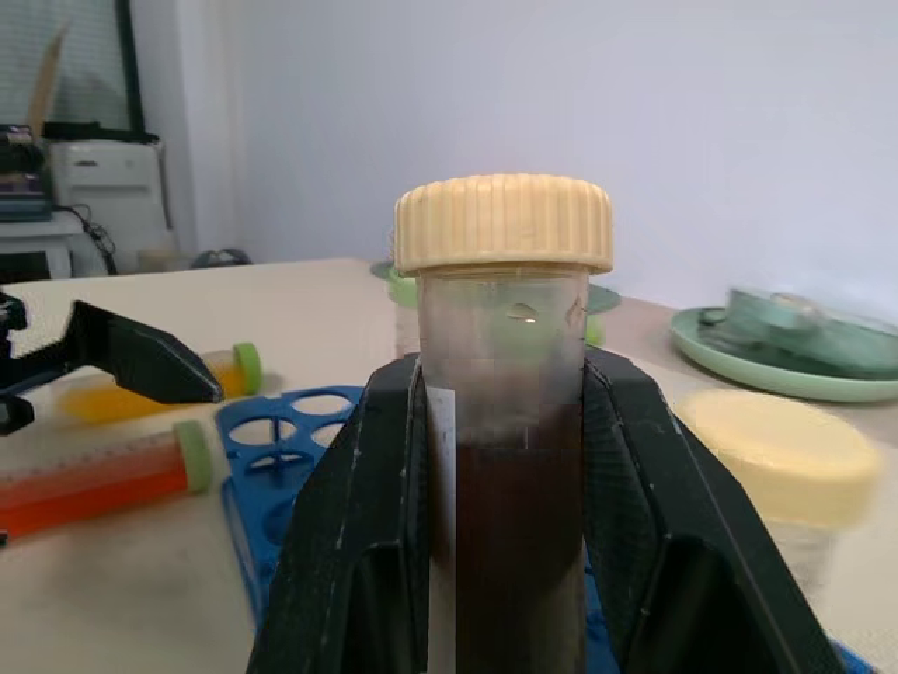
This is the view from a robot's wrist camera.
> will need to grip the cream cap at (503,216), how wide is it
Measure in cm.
To grasp the cream cap at (503,216), the gripper must open about 1.1 centimeters.
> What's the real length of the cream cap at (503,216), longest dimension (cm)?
Tip to tip, the cream cap at (503,216) measures about 3.2 centimeters.
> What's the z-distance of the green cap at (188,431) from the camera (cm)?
Seen from the camera, the green cap at (188,431) lies at a depth of 25.9 centimeters.
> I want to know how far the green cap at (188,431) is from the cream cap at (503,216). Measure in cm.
The distance separating the green cap at (188,431) and the cream cap at (503,216) is roughly 23.4 centimeters.
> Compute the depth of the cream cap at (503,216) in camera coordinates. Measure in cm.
From the lens, the cream cap at (503,216) is about 7.3 centimeters away.
